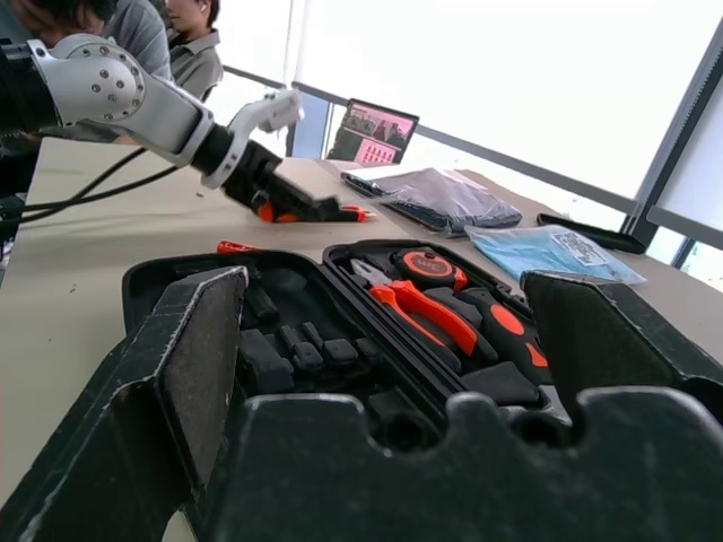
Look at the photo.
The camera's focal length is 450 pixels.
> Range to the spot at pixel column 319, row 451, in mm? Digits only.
45
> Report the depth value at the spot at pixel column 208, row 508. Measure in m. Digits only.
0.041
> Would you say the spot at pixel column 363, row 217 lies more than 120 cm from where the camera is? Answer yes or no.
no
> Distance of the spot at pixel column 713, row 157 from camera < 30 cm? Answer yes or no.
no
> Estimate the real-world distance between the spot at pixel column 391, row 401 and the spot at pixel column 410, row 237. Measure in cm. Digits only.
33.4
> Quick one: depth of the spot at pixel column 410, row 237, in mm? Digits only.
561
